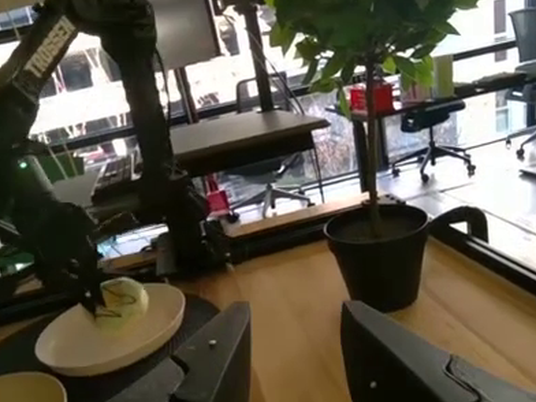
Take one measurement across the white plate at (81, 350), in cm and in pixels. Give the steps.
Physical size ≈ 18.6 cm
Edge pixels: (37, 355), (184, 311)
Size in the image = √((184 − 37)² + (355 − 311)²) = 153 px
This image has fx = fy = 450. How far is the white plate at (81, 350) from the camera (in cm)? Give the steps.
Depth = focal length × physical size / size in the image = 450 × 18.6 / 153 = 54.7 cm
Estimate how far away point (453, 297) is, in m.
0.523
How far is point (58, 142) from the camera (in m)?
3.200
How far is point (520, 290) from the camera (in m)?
0.507
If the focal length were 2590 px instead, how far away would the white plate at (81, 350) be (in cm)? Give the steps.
Depth = focal length × physical size / size in the image = 2590 × 18.6 / 153 = 314.9 cm
